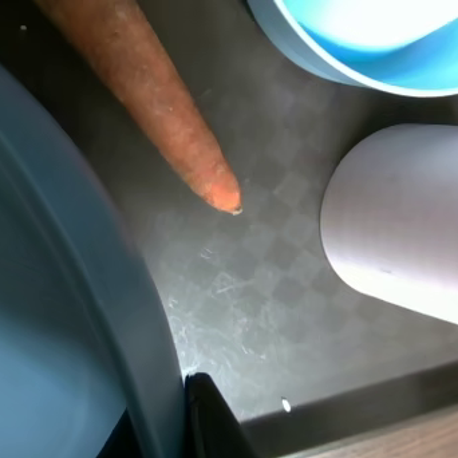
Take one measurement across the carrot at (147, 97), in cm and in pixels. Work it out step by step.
Actual span ~ 2.1 cm
Endpoints: (130, 112), (177, 72)
Span in the image = sqrt((177 - 130)**2 + (112 - 72)**2) = 62 px
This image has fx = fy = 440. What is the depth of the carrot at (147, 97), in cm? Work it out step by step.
Distance = focal length * actual span / span in the image = 440 * 2.1 / 62 = 14.9 cm
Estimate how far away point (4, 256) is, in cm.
11.3
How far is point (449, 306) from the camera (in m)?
0.135
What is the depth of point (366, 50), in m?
0.172
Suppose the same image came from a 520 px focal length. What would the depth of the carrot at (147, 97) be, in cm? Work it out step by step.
Distance = focal length * actual span / span in the image = 520 * 2.1 / 62 = 17.6 cm
